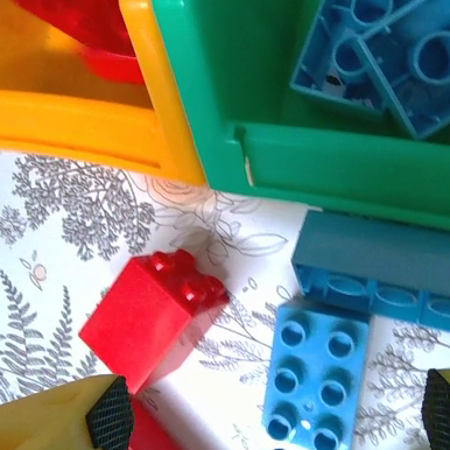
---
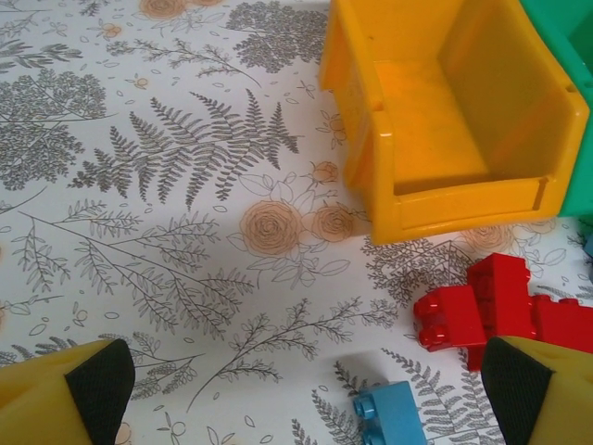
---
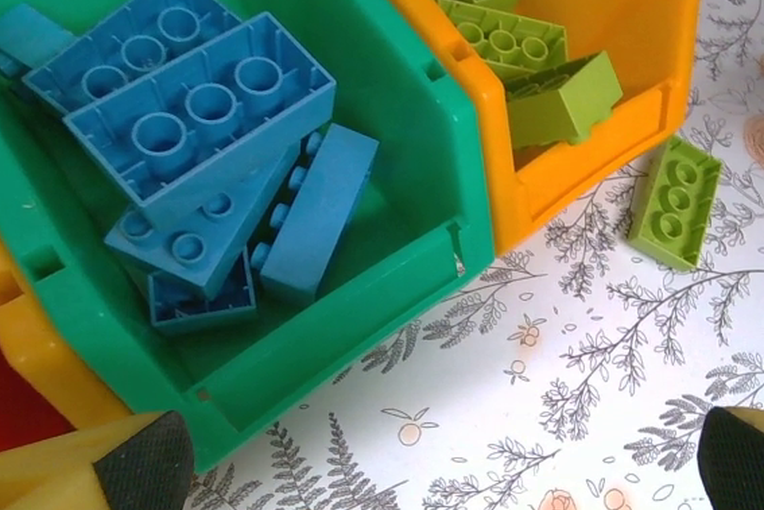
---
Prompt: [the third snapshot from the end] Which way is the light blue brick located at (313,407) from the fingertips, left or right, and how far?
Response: Right: 13 mm

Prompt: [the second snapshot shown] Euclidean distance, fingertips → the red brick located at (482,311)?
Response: Around 152 mm

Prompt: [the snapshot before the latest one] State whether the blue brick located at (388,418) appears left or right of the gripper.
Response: Right

